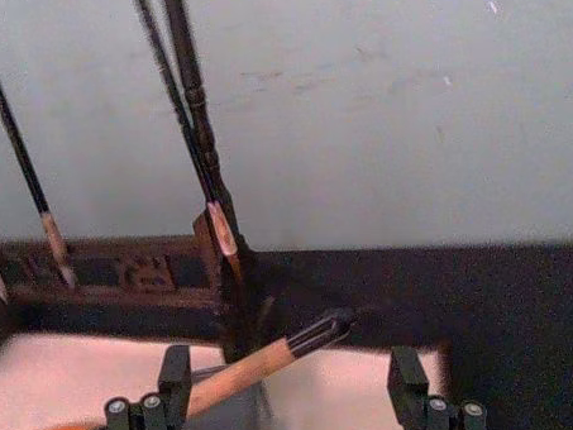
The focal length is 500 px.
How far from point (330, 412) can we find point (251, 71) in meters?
0.293

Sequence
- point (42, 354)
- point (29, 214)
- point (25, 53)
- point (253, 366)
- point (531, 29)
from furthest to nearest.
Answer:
point (29, 214)
point (25, 53)
point (42, 354)
point (531, 29)
point (253, 366)

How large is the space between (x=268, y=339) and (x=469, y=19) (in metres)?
0.296

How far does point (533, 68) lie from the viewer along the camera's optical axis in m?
0.392

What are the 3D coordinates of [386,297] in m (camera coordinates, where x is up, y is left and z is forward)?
(-0.069, -0.083, 0.420)

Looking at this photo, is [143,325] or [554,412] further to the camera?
[143,325]

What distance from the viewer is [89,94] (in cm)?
50.2

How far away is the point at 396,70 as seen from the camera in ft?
1.370

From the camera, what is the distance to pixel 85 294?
400 millimetres

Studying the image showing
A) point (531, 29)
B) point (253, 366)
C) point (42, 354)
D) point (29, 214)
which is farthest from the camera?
point (29, 214)

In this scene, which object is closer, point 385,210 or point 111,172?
point 385,210

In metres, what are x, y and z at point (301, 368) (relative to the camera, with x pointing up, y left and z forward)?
(-0.111, -0.011, 0.361)

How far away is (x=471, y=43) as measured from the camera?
0.394 m

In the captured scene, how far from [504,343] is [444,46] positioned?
0.757 ft

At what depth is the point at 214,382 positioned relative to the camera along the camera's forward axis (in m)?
0.253

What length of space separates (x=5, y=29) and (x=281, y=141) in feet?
1.003

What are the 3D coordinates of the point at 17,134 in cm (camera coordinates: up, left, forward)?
(5.6, 18.7, 33.6)

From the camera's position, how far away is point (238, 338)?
0.349m

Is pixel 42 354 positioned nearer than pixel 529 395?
No

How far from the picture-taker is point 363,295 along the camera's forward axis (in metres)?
0.427

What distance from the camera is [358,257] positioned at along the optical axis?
48.2 centimetres

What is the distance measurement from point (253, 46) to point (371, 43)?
0.103 m

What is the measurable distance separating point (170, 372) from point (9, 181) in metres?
0.538
